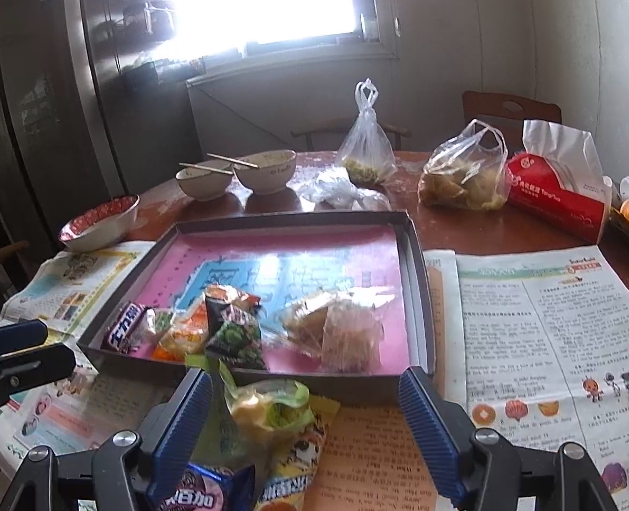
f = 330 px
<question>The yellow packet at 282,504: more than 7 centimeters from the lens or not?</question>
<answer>yes</answer>
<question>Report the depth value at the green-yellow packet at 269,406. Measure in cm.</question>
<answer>17.1 centimeters</answer>
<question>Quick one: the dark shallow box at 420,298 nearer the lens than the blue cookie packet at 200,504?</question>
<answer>no</answer>
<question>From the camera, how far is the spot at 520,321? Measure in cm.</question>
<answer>25.4 centimeters</answer>
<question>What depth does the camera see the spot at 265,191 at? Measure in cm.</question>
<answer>56.0 centimeters</answer>
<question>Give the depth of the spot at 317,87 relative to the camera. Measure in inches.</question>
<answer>48.7 inches</answer>
